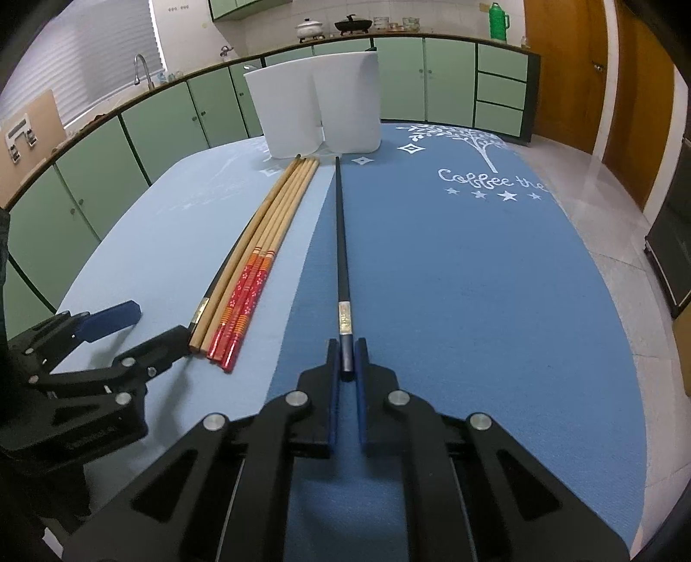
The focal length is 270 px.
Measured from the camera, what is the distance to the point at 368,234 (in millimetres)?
186

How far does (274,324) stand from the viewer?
0.148m

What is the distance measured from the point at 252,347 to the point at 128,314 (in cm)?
11.5

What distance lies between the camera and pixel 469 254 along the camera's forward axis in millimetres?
164

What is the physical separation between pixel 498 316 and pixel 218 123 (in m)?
1.940

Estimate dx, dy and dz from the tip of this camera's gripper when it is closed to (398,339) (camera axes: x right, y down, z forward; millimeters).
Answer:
(26, -7, 3)

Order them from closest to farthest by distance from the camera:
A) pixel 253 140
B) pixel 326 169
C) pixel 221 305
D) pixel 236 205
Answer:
pixel 221 305 → pixel 236 205 → pixel 326 169 → pixel 253 140

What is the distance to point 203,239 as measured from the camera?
0.212m

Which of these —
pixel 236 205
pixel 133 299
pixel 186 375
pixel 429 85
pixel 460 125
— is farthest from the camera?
pixel 460 125

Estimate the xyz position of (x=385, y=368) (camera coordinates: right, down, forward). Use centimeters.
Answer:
(1.5, 3.2, 9.5)

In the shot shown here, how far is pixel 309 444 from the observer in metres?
0.062

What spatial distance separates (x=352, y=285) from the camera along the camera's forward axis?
0.159m

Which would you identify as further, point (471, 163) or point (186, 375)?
point (471, 163)

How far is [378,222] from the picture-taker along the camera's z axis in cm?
19.3

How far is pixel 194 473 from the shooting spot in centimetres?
4.4

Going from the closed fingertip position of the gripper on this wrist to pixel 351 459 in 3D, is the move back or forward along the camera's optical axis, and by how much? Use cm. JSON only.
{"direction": "back", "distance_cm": 3.4}

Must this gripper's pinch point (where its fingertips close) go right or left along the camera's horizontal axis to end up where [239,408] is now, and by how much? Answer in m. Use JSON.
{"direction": "left", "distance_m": 0.055}

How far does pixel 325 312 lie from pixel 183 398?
0.326 feet

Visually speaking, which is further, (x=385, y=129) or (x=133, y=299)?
(x=385, y=129)

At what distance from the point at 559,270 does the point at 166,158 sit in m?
1.713

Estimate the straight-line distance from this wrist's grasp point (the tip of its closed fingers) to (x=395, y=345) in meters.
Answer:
0.024

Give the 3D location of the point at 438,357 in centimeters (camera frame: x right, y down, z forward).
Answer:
(4.6, 3.7, 12.2)

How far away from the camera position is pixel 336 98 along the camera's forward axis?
0.233 m

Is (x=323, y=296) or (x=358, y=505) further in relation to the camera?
(x=323, y=296)

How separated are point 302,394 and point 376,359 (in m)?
0.057

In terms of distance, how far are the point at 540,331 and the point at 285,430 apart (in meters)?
0.139

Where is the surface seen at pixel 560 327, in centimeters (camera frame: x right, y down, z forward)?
(12.7, 2.7, 11.8)
